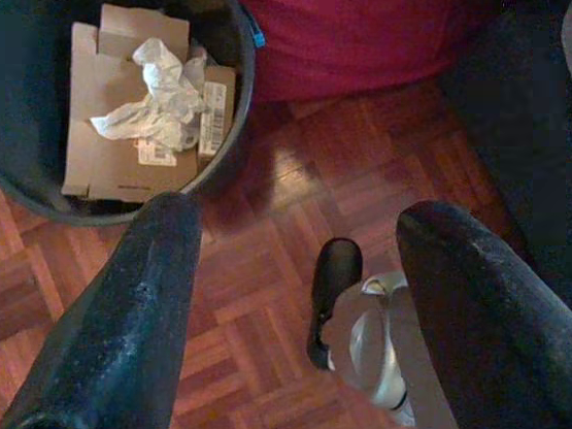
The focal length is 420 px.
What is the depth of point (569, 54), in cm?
40.5
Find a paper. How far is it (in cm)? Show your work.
Position in the image: (164, 119)
Opposite edges: (143, 137), (159, 40)
Size in pixels = √((159 - 143)² + (137 - 40)²) = 98 px
True size ≈ 12.6 cm
Distance from the camera = focal length · true size / size in pixels = 420 · 12.6 / 98 = 54.0 cm
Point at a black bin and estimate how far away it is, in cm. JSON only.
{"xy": [15, 57], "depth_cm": 46.7}
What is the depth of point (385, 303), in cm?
29.3
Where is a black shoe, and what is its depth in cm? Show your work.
Position in the image: (338, 270)
Opposite edges: (319, 369), (345, 239)
Size in pixels = √((345 - 319)² + (369 - 239)²) = 133 px
True size ≈ 19.7 cm
Distance from the camera = focal length · true size / size in pixels = 420 · 19.7 / 133 = 62.2 cm
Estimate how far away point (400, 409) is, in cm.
29.7
